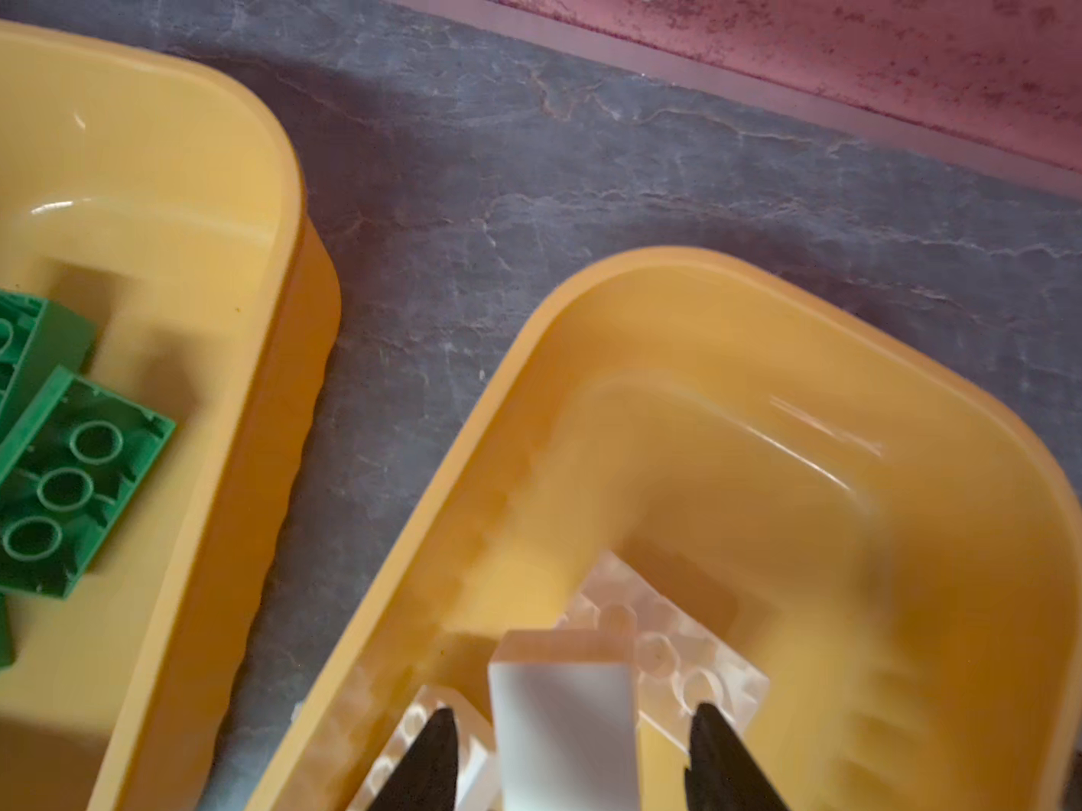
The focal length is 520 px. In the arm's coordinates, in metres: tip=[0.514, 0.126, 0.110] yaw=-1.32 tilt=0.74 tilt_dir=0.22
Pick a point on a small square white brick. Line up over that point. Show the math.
Small square white brick: at (561, 676)
Spot straight below the gripper: (566, 727)
Error right in the picture ≈ -0.001 m
Error up in the picture ≈ 0.009 m
Picture right, in the arm's axes = (cos(yaw), sin(yaw)) = (cos(-1.32), sin(-1.32)) = (0.248, -0.969)
Picture up, in the arm's axes = (-sin(yaw), cos(yaw)) = (0.969, 0.248)
Move = error right · picture right + error up · picture up = -0.001 · (0.248, -0.969) + 0.009 · (0.969, 0.248) = (0.008, 0.003) m
Goal = tip + move = (0.514, 0.126) + (0.008, 0.003) = (0.522, 0.129) m
Length of the move = √(0.008² + 0.003²) = 0.009 m
Lined up already (within 0.02 m)? 0.009 < 0.02, so yes
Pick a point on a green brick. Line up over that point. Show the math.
Green brick: at (47, 498)
Spot straight below the gripper: (566, 727)
Error right in the picture ≈ -0.165 m
Error up in the picture ≈ 0.052 m
Picture right, in the arm's axes = (cos(yaw), sin(yaw)) = (cos(-1.32), sin(-1.32)) = (0.248, -0.969)
Picture up, in the arm's axes = (-sin(yaw), cos(yaw)) = (0.969, 0.248)
Move = error right · picture right + error up · picture up = -0.165 · (0.248, -0.969) + 0.052 · (0.969, 0.248) = (0.009, 0.173) m
Goal = tip + move = (0.514, 0.126) + (0.009, 0.173) = (0.523, 0.299) m
Length of the move = √(0.009² + 0.173²) = 0.173 m
Lined up already (within 0.02 m)? 0.173 ≥ 0.02, so no
